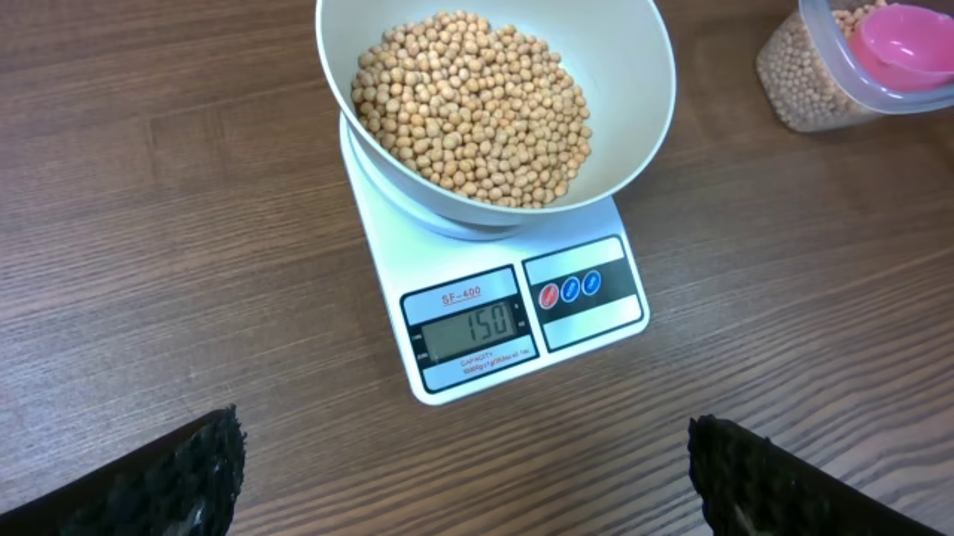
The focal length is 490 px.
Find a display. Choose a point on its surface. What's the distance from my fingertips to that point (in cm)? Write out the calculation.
Where the fingertips would meet: pixel (473, 440), depth ≈ 9.5 cm
Display: pixel (465, 332), depth ≈ 26.6 cm
Ahead = object depth − fingertip depth = 26.6 − 9.5 = 17.1 cm
Right of the fingertips ≈ -0.6 cm
Down from the fingertips ≈ 0.1 cm
Distance = √(ahead² + right² + down²) = √(17.1² + (-0.6)² + 0.1²) = 17.1 cm
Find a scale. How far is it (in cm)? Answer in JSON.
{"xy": [512, 298], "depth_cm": 27.5}
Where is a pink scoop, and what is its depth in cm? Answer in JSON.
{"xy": [902, 39], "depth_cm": 35.9}
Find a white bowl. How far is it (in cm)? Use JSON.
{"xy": [607, 34], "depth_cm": 26.3}
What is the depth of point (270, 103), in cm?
29.0
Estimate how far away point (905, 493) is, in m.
0.324
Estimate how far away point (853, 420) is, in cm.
32.9
